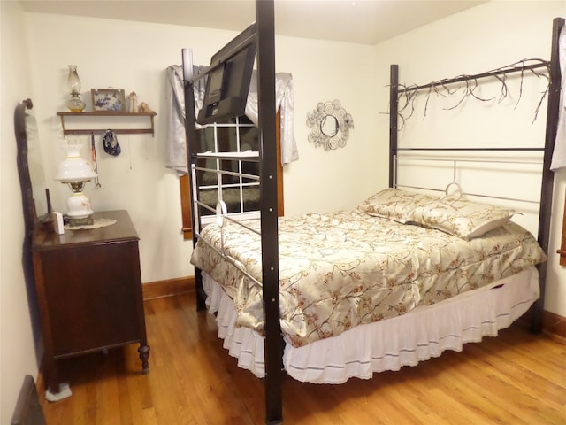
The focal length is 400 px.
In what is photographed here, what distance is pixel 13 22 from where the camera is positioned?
91.9 inches

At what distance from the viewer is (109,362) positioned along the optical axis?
7.89 feet

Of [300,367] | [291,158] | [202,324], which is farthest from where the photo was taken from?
[291,158]

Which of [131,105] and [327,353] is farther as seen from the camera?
[131,105]

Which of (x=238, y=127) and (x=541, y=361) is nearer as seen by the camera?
(x=541, y=361)

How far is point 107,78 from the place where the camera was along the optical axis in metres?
3.04

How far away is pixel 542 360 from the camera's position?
2.34 meters

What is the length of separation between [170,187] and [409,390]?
91.6 inches

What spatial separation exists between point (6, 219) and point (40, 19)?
1797 millimetres

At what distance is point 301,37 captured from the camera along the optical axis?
3582 millimetres

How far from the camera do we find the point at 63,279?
2031 millimetres

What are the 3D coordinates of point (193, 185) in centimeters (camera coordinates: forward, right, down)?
(285, -64, -19)

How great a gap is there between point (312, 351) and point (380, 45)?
120 inches

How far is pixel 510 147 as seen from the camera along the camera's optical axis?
2.75m

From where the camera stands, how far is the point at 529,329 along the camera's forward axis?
2705mm

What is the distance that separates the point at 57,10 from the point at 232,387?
273 centimetres

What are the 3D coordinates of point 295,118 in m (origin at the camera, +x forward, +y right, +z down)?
(3.69, 0.12, -0.87)

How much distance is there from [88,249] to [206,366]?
94 cm

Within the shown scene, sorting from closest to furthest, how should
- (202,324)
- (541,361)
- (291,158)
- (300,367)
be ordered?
(300,367) < (541,361) < (202,324) < (291,158)

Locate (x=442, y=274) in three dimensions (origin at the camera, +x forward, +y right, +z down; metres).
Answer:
(2.20, 0.88, 0.34)

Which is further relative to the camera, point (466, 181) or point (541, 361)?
point (466, 181)

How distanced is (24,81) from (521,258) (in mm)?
3272

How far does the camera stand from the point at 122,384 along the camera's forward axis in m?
2.18
